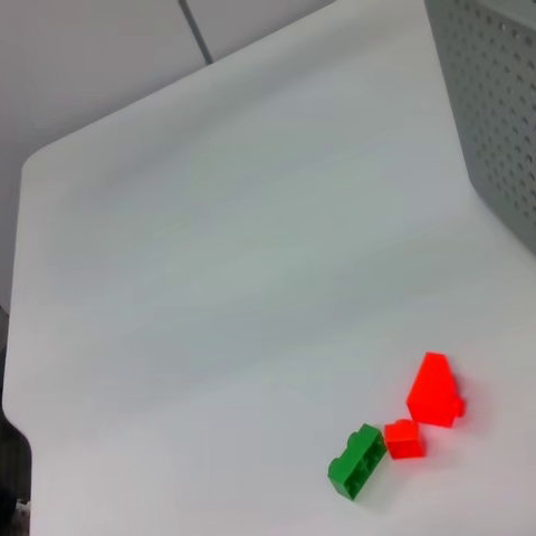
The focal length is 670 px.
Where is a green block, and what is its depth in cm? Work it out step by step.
Pixel: (348, 471)
Edges: (336, 490), (377, 429)
Span in the image = sqrt((377 - 336)**2 + (490 - 429)**2) = 73 px
Actual span ~ 3.2 cm
Depth = focal length * actual span / span in the image = 670 * 3.2 / 73 = 29.4 cm
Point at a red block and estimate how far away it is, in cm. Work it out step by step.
Pixel: (433, 401)
Edges: (432, 423), (444, 355)
Span in the image = sqrt((444 - 432)**2 + (423 - 355)**2) = 69 px
Actual span ~ 3.3 cm
Depth = focal length * actual span / span in the image = 670 * 3.3 / 69 = 32.0 cm
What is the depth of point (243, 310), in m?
0.423
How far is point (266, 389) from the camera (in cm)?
37.1
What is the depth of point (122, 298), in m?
0.483
